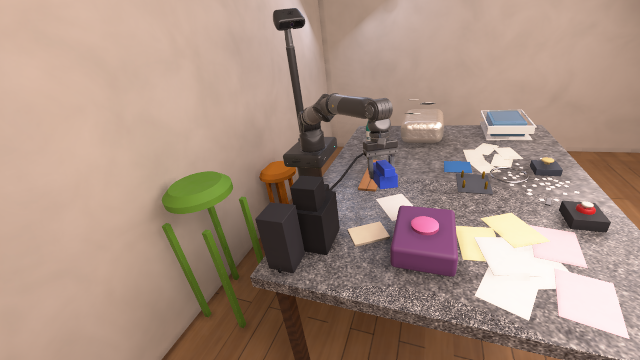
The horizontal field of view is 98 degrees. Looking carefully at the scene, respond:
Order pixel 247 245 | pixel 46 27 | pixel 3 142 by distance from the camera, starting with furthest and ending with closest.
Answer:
pixel 247 245 > pixel 46 27 > pixel 3 142

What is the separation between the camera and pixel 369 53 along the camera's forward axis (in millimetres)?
3240

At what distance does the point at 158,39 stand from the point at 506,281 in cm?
177.6

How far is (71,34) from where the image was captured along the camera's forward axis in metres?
1.06

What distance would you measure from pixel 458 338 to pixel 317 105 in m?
1.36

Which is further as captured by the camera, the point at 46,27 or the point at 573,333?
the point at 46,27

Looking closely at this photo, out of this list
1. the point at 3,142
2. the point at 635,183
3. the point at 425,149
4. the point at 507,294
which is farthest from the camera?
the point at 635,183

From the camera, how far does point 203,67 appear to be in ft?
5.48

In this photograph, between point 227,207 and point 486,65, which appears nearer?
point 227,207

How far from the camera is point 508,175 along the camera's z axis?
1.35 meters

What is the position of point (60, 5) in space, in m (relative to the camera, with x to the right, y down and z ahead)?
(-0.949, -0.638, 1.024)

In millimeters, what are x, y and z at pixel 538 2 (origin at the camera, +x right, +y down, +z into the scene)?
(1987, -1615, 2546)

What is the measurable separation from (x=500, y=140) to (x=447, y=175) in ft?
1.92

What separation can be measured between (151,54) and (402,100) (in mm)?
2721

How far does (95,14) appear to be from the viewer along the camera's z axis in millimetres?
1129

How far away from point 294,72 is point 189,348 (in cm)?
170.4

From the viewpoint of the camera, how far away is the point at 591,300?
0.75m

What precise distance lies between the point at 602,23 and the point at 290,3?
2779 mm

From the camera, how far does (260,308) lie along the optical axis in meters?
1.74

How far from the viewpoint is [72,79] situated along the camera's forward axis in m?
1.07

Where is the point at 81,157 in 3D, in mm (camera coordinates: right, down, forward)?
(-950, -90, 1115)

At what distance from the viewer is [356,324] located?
1.57m

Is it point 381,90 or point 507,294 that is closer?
point 507,294
